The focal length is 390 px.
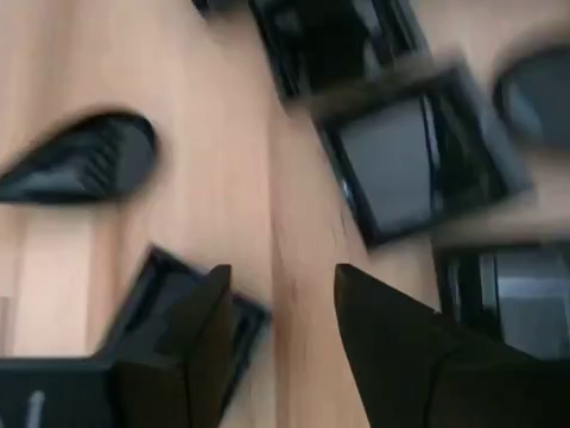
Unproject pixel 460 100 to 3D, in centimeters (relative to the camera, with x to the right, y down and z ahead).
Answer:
(6.8, -4.5, 15.7)

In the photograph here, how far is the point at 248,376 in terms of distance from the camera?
0.518 ft

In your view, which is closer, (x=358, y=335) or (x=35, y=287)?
(x=358, y=335)

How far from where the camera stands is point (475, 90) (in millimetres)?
160

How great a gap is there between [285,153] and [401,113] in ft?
0.166

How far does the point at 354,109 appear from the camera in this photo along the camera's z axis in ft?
0.534

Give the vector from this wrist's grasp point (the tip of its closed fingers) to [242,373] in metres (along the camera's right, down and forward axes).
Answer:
(-0.018, 0.046, 0.048)

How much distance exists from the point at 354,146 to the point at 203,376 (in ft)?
0.380

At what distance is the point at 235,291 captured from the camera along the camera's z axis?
0.165 metres

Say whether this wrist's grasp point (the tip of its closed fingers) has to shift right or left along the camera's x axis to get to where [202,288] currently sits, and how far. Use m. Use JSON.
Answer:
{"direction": "left", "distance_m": 0.019}

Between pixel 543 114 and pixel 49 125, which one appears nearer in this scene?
pixel 543 114

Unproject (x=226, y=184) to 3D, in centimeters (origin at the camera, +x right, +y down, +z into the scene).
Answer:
(-2.7, -1.3, 17.5)

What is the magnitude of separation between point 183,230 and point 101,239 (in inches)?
1.71

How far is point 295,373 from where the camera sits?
15.5cm

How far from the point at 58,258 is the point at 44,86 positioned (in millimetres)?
99

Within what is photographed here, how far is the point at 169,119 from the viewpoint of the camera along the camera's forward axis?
18.6 centimetres

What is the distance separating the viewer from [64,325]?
17.6 centimetres

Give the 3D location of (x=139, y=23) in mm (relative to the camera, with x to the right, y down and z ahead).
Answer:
(-78, -102, 200)

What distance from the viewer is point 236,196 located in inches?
6.81

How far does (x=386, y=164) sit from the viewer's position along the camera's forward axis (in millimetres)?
156

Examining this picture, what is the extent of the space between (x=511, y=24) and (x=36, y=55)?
0.789 ft

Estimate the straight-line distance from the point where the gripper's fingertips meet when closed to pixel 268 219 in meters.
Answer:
0.062

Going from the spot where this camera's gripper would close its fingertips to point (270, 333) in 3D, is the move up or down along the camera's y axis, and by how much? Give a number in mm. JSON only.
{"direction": "down", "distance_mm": 29}

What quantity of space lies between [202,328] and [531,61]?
161 mm

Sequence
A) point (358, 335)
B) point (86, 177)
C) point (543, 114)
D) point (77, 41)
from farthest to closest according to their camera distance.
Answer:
point (77, 41), point (86, 177), point (543, 114), point (358, 335)

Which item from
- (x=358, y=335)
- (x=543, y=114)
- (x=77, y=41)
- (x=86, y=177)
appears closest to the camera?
(x=358, y=335)

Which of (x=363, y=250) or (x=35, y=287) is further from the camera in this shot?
(x=35, y=287)
